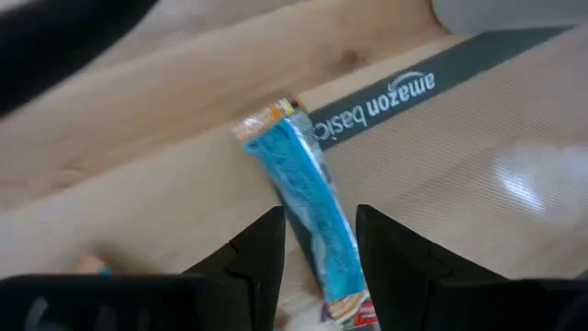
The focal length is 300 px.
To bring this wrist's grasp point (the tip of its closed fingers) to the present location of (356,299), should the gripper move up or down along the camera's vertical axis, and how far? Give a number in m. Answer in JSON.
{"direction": "down", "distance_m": 0.068}

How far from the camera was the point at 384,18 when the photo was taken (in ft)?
0.552

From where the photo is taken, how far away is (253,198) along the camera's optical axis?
0.179m

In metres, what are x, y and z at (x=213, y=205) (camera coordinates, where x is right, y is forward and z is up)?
(-0.048, 0.172, -0.021)

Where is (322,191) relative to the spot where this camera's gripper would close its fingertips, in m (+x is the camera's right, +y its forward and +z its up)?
(0.004, 0.051, 0.007)

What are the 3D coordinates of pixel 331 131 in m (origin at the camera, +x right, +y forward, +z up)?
(0.021, 0.179, 0.023)

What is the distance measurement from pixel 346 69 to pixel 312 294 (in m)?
0.153

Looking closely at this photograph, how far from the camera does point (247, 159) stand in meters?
0.171

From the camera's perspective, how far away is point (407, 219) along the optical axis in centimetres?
21.8

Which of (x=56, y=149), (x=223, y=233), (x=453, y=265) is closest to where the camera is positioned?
(x=453, y=265)

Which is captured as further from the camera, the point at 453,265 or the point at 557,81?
the point at 557,81

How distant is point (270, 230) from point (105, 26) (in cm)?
12.5

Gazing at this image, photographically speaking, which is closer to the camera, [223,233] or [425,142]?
[223,233]

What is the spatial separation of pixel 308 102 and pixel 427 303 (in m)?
0.130

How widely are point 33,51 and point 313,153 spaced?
134mm

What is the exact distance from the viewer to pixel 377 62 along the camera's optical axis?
17.7 cm

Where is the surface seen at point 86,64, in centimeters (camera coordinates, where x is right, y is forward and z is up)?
(-9.7, 13.6, 4.8)

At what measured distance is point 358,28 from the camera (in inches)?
6.61

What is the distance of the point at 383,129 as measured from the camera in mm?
190

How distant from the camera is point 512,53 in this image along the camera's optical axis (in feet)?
0.674

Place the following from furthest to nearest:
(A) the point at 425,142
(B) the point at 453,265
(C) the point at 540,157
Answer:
(C) the point at 540,157 > (A) the point at 425,142 > (B) the point at 453,265

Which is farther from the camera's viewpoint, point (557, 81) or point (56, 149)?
point (557, 81)

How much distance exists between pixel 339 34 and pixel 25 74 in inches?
5.99

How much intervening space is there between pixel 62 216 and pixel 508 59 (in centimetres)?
29.1

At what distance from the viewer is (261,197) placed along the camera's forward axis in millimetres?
180

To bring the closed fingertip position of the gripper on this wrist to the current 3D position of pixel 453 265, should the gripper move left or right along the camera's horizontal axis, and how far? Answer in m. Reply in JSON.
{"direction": "right", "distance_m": 0.024}

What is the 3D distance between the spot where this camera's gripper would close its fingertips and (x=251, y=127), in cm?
6.7
